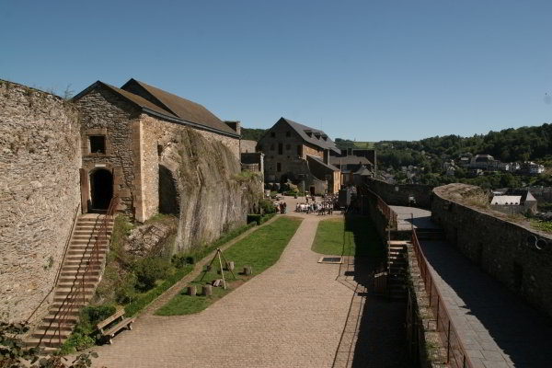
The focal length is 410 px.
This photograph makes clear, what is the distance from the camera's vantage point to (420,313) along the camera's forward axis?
9.42 metres

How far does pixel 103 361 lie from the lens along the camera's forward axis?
11695mm

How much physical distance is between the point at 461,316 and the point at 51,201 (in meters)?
13.6

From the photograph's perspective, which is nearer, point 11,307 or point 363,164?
point 11,307

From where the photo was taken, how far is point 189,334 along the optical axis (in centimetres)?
1355

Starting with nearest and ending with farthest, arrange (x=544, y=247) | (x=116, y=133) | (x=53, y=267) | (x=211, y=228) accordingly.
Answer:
(x=544, y=247) < (x=53, y=267) < (x=116, y=133) < (x=211, y=228)

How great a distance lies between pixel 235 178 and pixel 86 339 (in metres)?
18.9

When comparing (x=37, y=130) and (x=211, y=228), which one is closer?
(x=37, y=130)

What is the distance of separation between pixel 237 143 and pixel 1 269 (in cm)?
2543

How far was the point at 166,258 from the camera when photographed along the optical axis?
750 inches

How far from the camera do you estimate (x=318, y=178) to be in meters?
55.7

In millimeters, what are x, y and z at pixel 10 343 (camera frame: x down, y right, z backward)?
(1949, -3241, -4957)

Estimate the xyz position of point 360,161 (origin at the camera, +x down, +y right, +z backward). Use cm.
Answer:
(-387, 1444, -6962)

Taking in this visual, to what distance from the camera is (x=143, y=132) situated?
18.8 meters

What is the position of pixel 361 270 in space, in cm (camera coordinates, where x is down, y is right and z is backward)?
(435, 426, -2031)

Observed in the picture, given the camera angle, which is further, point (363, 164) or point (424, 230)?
point (363, 164)

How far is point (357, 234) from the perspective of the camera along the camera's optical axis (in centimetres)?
2884

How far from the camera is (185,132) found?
23.7 m

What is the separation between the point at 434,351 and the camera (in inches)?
294

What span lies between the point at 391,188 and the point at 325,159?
34.0m

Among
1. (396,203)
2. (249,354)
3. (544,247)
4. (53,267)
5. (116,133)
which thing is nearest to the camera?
(544,247)

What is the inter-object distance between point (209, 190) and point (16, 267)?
12180 millimetres

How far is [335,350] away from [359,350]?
71cm
